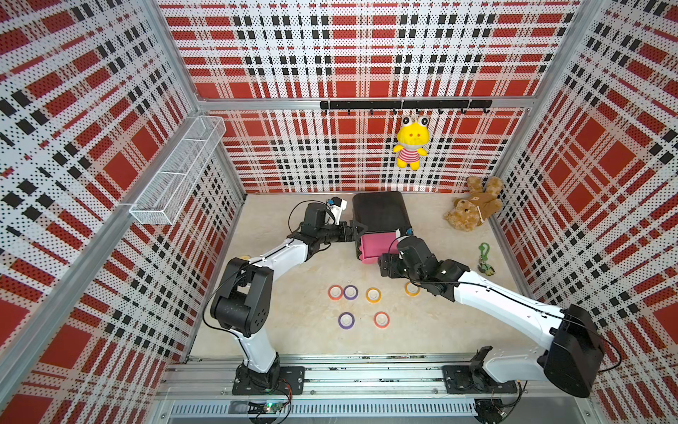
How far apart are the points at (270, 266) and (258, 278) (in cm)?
4.1
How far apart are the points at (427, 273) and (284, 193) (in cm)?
89.8
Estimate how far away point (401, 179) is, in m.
1.251
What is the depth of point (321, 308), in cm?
89.7
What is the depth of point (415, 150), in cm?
100.2
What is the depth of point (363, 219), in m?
0.921
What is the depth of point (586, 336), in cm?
42.8
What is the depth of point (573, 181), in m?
0.788
